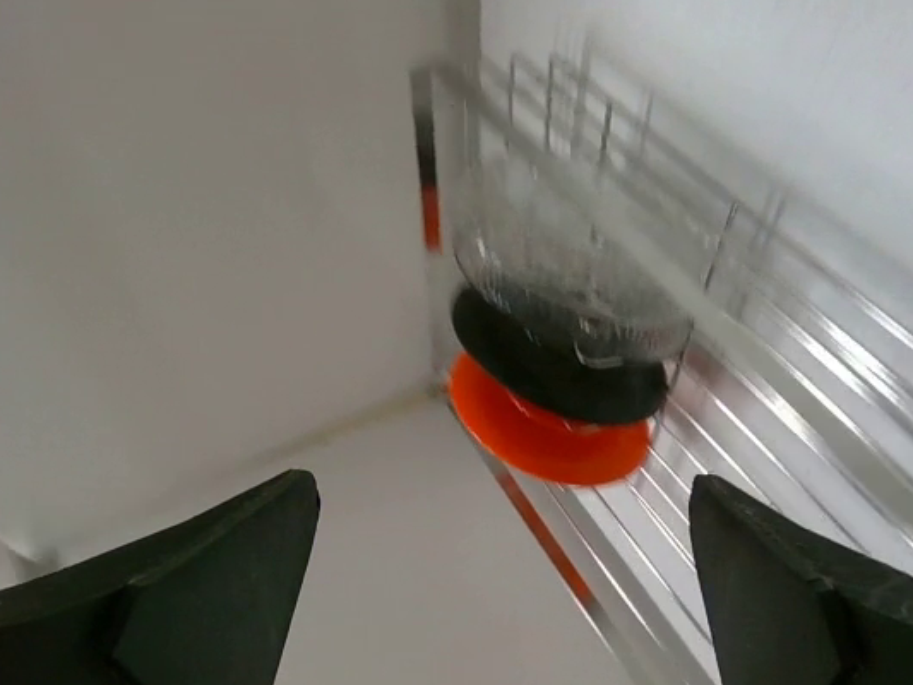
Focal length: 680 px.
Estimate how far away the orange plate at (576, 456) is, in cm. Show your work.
Physical size ≈ 13.4 cm
Opposite edges: (451, 396), (637, 467)
Size in the image = √((637 − 451)² + (467 − 396)²) = 199 px
Depth = focal length × physical size ÷ size in the image = 680 × 13.4 ÷ 199 = 45.8 cm
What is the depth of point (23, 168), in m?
0.452
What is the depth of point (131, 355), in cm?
59.9
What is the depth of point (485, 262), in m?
0.345
